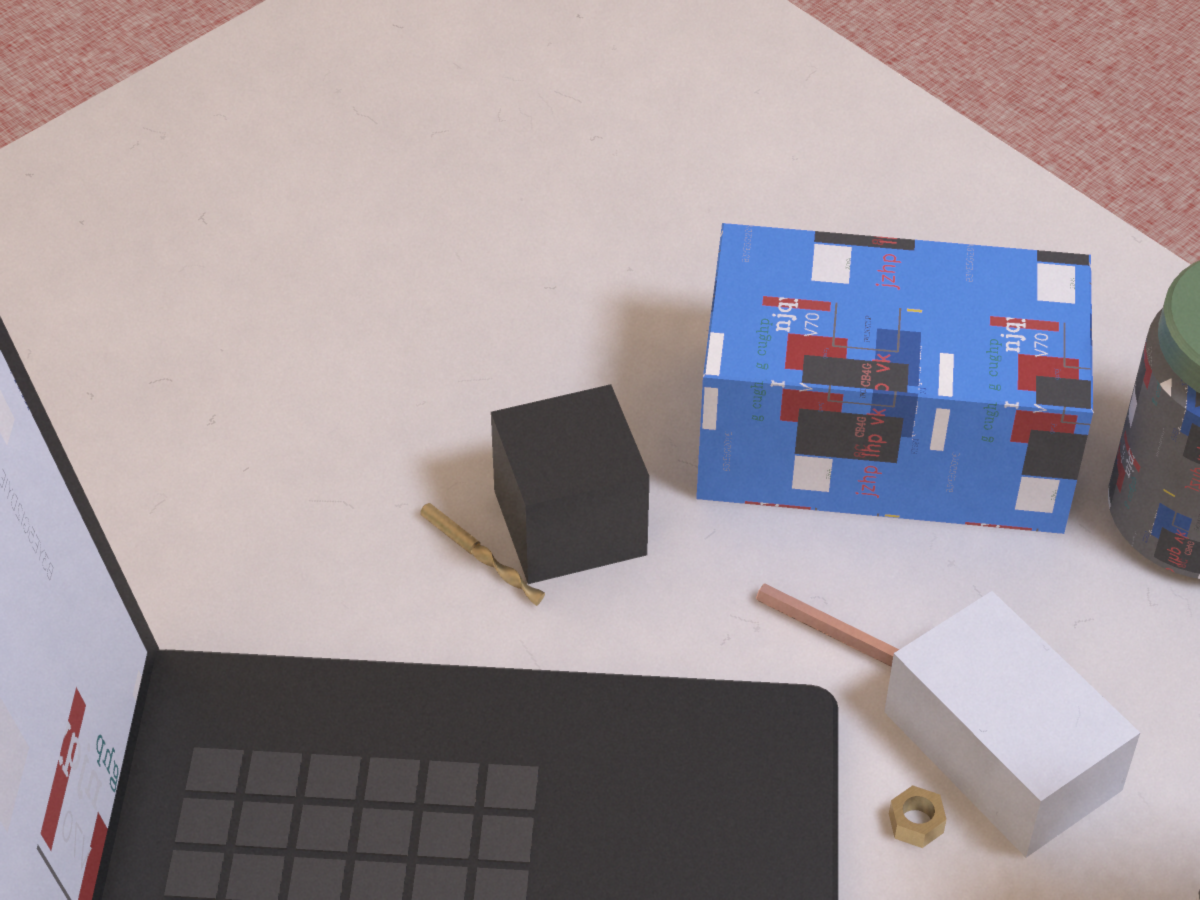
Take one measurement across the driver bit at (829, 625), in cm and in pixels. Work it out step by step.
True size ≈ 5.1 cm
Edge pixels: (759, 591), (892, 656)
Apparent size = √((892 - 759)² + (656 - 591)²) = 148 px
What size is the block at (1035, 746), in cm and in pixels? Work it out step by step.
True size ≈ 7.7 cm
Edge pixels: (925, 633), (1096, 808)
Apparent size = √((1096 - 925)² + (808 - 633)²) = 245 px
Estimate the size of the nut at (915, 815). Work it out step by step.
True size ≈ 1.8 cm
Edge pixels: (890, 807), (944, 825)
Apparent size = √((944 - 890)² + (825 - 807)²) = 57 px
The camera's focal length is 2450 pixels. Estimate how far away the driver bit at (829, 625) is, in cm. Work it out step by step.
Depth = focal length × true size / apparent size = 2450 × 5.1 / 148 = 84.4 cm
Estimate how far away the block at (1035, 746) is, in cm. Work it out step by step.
Depth = focal length × true size / apparent size = 2450 × 7.7 / 245 = 77.0 cm
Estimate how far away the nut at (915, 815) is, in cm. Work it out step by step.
Depth = focal length × true size / apparent size = 2450 × 1.8 / 57 = 77.4 cm
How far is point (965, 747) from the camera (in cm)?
77.7
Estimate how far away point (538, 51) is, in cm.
102.7
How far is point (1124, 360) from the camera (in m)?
0.916
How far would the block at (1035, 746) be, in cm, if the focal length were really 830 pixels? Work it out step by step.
Depth = focal length × true size / apparent size = 830 × 7.7 / 245 = 26.1 cm
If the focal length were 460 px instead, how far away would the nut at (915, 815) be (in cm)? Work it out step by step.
Depth = focal length × true size / apparent size = 460 × 1.8 / 57 = 14.5 cm
